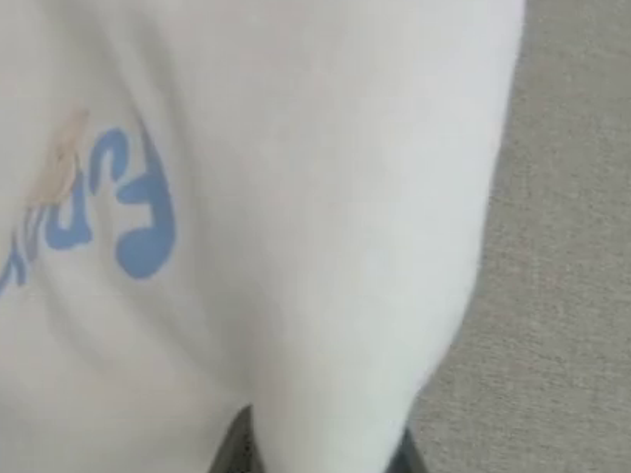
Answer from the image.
Question: How far does pixel column 538, row 54 lie from the point of view of this shot, in centimetres? Reply in plain English.
Answer: Measured from the camera, pixel column 538, row 54 is 30.4 cm away.

Question: Depth estimate for pixel column 523, row 422, please. (Unit: centimetres) Reply in plain English.
Answer: The image puts pixel column 523, row 422 at a depth of 23.5 cm.

Question: What's the z-distance of pixel column 126, row 461 from the camera, in centimetres? Reply in plain English.
Answer: Measured from the camera, pixel column 126, row 461 is 10.7 cm away.

Question: What's the range from the camera to pixel column 85, row 345, in centimetres? Reply in plain English.
Answer: In this image, the depth of pixel column 85, row 345 is roughly 11.3 cm.

